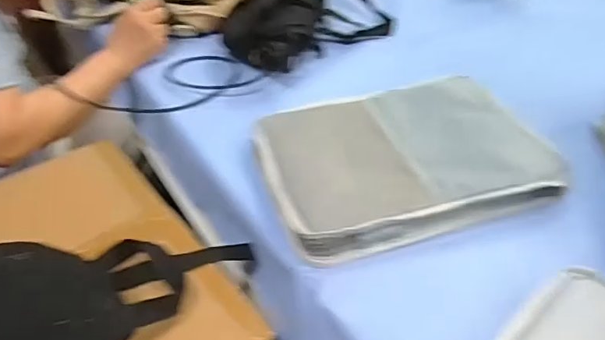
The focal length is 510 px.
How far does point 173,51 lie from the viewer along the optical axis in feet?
2.62

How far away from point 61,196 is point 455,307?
1.555ft

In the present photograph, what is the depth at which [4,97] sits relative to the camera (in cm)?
63.8

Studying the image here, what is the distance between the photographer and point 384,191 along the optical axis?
524 mm

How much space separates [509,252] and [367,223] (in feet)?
0.52

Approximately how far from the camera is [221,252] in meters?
0.57

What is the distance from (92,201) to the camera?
62.0cm

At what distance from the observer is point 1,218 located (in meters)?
0.58

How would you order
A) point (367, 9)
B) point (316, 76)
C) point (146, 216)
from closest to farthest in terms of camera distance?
point (146, 216) < point (316, 76) < point (367, 9)

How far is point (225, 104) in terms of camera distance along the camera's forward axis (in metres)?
0.69

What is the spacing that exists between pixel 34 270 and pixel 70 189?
0.20m

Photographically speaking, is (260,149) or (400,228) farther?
(260,149)

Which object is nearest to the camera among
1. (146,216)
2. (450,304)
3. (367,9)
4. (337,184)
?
(450,304)

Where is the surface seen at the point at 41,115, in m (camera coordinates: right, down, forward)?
(-0.355, -0.075, 0.686)

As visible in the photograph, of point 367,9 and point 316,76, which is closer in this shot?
point 316,76

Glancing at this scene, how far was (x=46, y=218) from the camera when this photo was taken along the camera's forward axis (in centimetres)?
59.7

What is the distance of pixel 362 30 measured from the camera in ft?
2.77

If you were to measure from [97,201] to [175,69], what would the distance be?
0.821ft

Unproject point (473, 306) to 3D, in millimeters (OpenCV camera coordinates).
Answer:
(155, 124, 464)

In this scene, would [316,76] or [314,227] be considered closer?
[314,227]

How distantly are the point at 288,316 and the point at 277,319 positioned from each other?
1.04 inches

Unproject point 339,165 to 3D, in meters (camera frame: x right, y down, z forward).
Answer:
(0.041, -0.005, 0.564)

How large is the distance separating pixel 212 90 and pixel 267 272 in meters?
0.30
